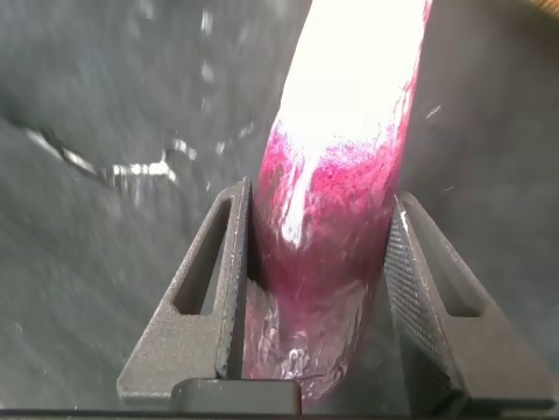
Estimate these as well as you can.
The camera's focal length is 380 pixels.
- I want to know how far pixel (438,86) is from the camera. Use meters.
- Close to 0.206 meters.
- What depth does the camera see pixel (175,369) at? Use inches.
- 2.8 inches, roughly.
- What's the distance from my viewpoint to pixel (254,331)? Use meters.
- It's about 0.119 meters away.
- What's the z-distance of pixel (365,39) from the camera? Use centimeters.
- Roughly 9.5 centimeters.
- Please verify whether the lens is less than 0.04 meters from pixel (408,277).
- No
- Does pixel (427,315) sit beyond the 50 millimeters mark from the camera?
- Yes
